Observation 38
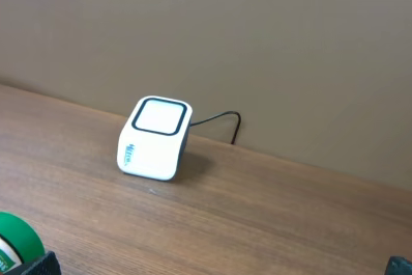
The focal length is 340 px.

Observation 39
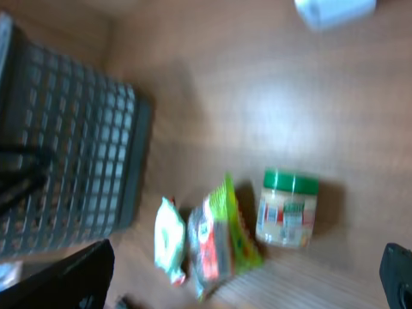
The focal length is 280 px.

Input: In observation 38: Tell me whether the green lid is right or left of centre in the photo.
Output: left
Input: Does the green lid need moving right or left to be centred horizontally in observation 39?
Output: left
